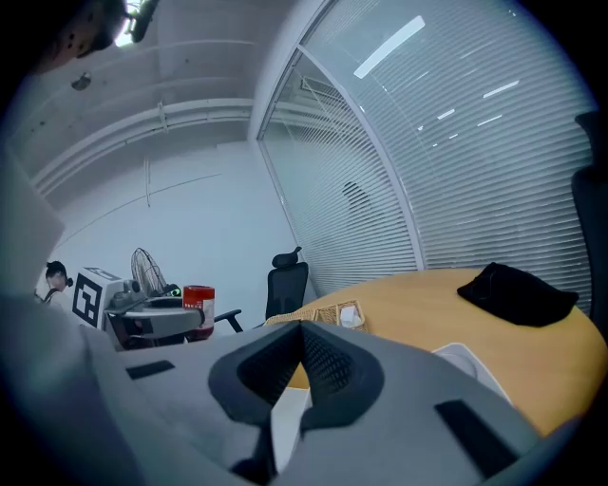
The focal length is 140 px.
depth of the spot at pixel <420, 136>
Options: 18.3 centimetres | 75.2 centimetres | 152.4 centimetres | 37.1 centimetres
37.1 centimetres
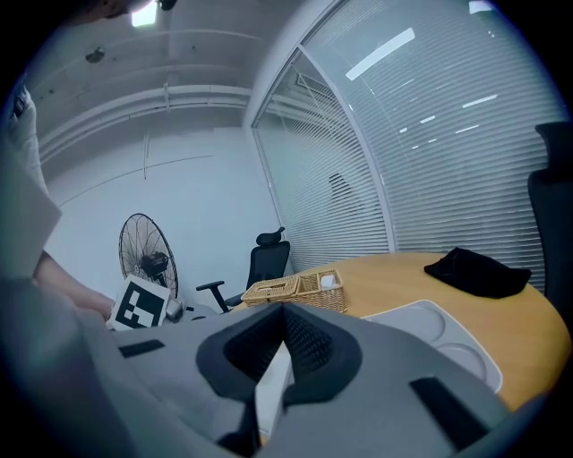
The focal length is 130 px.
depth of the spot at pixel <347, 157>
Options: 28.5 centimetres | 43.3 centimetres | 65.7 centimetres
65.7 centimetres
